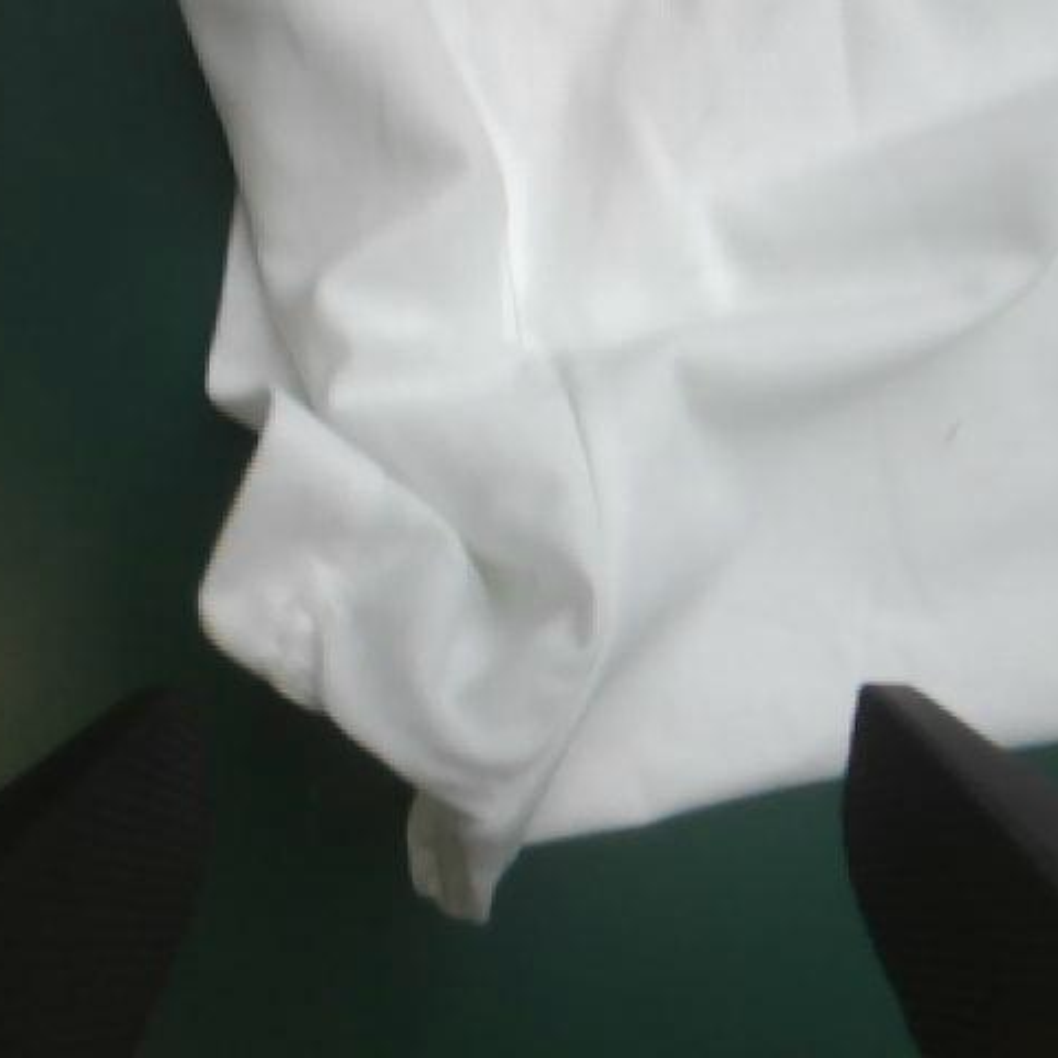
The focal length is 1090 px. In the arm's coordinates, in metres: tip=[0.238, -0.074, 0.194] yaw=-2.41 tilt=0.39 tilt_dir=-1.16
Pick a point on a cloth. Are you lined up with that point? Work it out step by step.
Cloth: at (713, 364)
Where the gripper would land: (482, 656)
Error right in the picture ~ 0.051 m
Error up in the picture ~ 0.054 m
Picture right, in the arm's axes = (cos(yaw), sin(yaw)) = (cos(-2.41), sin(-2.41)) = (-0.744, -0.668)
Picture up, in the arm's axes = (-sin(yaw), cos(yaw)) = (0.668, -0.744)
Move = error right * picture right + error up * picture up = 0.051 * (-0.744, -0.668) + 0.054 * (0.668, -0.744) = (-0.002, -0.074) m
Goal = tip + move = (0.238, -0.074) + (-0.002, -0.074) = (0.236, -0.148) m
Length of the move = sqrt((-0.002)**2 + (-0.074)**2) = 0.074 m
Lined up (within 0.02 m)? 0.074 >= 0.02, so no
